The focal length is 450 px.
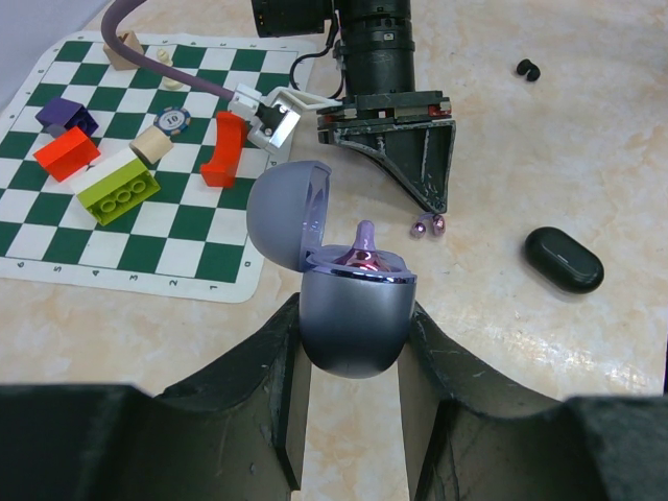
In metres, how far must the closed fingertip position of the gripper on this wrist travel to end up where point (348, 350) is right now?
0.05

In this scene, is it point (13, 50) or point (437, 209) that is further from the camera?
point (13, 50)

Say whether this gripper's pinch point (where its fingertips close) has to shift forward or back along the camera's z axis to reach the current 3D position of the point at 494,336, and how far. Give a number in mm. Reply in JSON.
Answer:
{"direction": "forward", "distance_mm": 204}

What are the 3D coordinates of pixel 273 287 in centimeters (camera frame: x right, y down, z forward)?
(-5.1, 3.2, 39.0)

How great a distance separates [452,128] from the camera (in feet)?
1.17

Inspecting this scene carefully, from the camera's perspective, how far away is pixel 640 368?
331 millimetres

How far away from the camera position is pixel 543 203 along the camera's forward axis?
0.41 m

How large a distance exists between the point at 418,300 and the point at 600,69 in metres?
0.34

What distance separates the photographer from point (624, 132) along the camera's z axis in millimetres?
436

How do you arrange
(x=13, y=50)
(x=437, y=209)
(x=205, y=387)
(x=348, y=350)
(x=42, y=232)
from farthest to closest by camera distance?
1. (x=13, y=50)
2. (x=42, y=232)
3. (x=437, y=209)
4. (x=348, y=350)
5. (x=205, y=387)

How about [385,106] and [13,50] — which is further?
[13,50]

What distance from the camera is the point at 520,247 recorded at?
38.7 cm

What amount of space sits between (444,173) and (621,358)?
20.1 cm

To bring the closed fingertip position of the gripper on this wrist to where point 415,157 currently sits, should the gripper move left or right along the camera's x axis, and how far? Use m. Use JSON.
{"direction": "right", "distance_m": 0.061}

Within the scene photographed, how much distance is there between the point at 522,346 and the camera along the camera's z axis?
348mm

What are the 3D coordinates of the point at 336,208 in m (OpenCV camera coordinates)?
(0.003, -0.039, 0.422)

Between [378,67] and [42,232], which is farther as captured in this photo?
[42,232]

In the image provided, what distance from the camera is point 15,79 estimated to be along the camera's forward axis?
54.6 cm

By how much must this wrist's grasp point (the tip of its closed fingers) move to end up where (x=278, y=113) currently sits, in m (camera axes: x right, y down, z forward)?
(-0.048, -0.121, 0.188)

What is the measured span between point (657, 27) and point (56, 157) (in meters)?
0.67

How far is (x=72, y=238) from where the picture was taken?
0.43m

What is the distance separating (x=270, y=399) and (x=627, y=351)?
0.36 meters

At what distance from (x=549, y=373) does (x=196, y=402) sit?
33.4cm

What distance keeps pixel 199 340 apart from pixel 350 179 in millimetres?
200

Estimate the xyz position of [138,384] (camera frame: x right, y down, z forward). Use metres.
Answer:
(-0.154, 0.106, 0.360)

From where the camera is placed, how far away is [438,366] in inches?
3.40

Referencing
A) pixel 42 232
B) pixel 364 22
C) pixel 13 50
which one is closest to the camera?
pixel 364 22
